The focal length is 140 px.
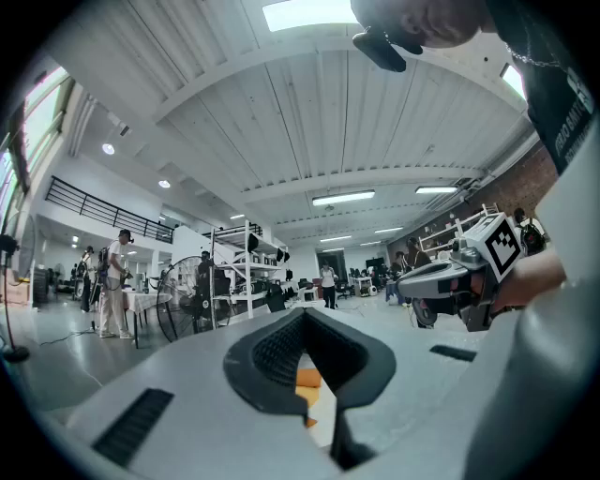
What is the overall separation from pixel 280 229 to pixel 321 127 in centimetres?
347.4

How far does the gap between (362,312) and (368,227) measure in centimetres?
355.0

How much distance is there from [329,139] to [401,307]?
4259mm

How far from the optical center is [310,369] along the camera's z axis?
41.97 inches

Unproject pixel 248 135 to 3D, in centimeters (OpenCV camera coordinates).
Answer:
(-70.7, -136.4, 152.0)

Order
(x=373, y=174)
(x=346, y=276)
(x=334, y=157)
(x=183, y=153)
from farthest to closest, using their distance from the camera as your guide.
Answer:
(x=346, y=276) → (x=373, y=174) → (x=334, y=157) → (x=183, y=153)

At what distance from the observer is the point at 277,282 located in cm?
278.4

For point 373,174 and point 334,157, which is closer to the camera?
point 334,157

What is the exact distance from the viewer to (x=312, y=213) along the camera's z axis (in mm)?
4096

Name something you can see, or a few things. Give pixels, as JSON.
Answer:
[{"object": "shelf rack", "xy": [246, 268]}, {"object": "standing fan", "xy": [192, 299]}]

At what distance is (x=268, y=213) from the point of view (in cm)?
377.6

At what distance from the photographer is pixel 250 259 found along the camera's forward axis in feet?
6.862

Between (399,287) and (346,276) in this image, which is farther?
(346,276)

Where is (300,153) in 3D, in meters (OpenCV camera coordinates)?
(-0.044, -1.328, 1.952)

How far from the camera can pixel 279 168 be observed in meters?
2.211

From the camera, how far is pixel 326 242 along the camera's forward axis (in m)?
5.948

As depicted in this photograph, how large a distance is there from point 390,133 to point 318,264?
17.046 ft

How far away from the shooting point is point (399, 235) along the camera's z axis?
5.521m
